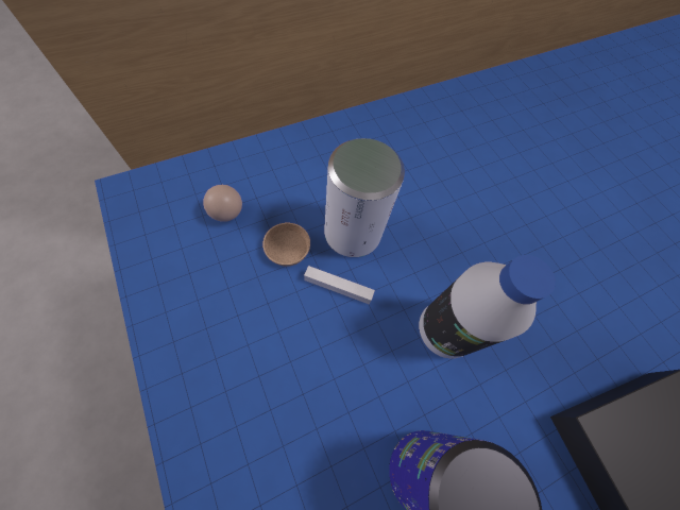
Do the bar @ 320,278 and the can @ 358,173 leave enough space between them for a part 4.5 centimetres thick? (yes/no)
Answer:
no
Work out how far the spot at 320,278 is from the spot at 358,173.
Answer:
12.3 centimetres
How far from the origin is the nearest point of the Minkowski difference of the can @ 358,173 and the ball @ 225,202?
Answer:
9.5 centimetres
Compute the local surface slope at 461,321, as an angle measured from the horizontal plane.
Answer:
89°
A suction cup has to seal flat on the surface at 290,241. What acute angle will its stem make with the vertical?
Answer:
0°
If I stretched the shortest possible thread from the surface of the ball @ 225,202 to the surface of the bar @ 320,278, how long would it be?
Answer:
10.0 centimetres
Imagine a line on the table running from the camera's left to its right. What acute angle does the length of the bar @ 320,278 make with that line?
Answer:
20°
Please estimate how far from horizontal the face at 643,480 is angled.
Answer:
0°
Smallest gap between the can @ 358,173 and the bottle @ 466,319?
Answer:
8.5 centimetres
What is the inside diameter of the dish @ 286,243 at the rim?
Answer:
4.8 centimetres
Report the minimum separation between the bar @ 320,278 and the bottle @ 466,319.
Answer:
5.5 centimetres
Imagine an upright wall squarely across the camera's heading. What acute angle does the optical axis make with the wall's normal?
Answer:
65°
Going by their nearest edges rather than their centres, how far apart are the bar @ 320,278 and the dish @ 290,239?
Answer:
1.1 centimetres
